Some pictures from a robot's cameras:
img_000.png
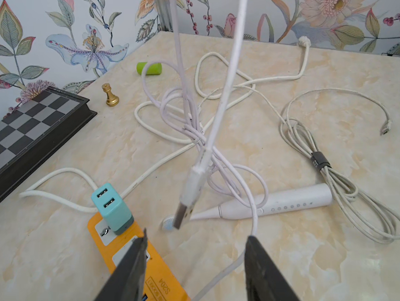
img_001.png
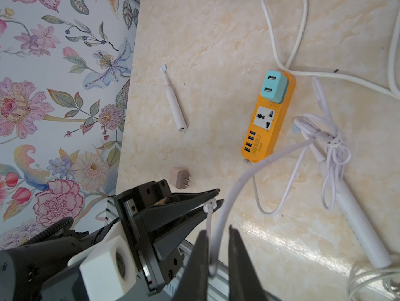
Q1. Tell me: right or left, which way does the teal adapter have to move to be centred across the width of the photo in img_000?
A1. right

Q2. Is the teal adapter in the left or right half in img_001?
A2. right

